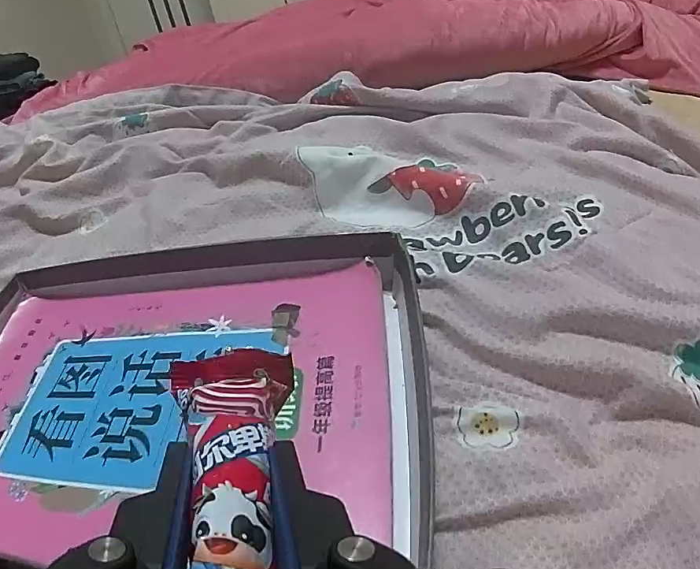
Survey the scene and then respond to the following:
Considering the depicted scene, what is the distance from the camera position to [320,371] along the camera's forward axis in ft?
0.85

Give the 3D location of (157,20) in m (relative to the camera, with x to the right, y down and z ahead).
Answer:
(-1.204, -1.865, 2.796)

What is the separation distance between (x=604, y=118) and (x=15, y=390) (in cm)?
57.5

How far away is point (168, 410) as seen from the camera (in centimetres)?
24.3

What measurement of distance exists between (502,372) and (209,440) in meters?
0.18

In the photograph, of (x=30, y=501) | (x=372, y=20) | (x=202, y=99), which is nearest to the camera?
(x=30, y=501)

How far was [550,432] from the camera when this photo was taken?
0.21 metres

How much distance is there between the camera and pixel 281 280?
325mm

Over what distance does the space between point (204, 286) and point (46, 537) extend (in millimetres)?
201

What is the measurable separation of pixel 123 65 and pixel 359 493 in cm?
91.7

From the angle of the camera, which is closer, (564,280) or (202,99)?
(564,280)

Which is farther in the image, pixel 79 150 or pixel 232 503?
pixel 79 150

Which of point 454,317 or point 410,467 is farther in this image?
point 454,317

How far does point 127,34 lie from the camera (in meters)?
2.83

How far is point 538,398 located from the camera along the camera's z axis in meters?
0.23

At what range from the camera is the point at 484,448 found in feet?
0.69

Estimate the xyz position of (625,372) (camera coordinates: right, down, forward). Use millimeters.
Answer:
(148, 40, 222)

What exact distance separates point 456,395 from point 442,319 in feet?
0.17

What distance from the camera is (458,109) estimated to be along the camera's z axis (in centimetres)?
48.8

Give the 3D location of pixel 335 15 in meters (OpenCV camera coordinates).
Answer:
(-0.001, -0.463, 0.745)

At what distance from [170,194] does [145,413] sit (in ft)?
0.81

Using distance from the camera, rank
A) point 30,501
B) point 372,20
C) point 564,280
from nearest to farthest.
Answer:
point 30,501
point 564,280
point 372,20

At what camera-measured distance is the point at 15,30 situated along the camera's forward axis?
6.277ft
